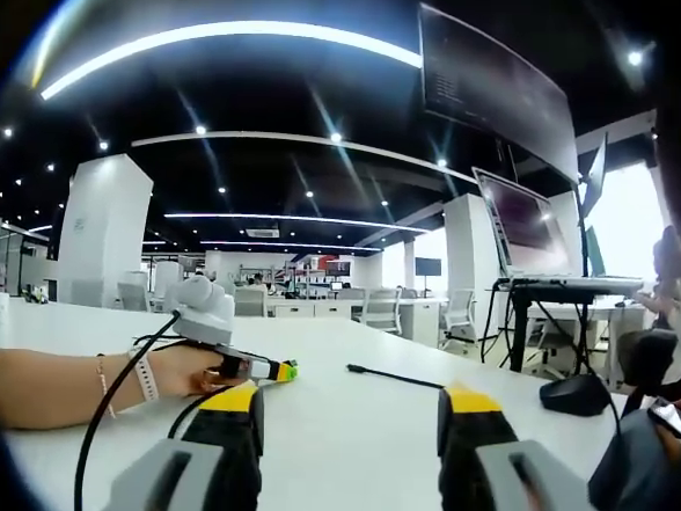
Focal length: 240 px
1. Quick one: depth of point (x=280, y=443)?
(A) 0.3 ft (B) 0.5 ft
B
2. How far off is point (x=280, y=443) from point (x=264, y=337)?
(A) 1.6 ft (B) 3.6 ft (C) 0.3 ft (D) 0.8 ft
A
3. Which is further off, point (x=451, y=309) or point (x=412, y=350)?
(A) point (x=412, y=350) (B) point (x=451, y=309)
B
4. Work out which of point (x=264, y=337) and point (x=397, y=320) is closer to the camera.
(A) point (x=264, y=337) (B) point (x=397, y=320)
A
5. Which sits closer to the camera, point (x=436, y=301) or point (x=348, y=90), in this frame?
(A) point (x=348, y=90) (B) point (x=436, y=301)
A
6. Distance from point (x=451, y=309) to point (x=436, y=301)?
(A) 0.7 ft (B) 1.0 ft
B
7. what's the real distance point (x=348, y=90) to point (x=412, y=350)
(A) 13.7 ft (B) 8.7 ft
B
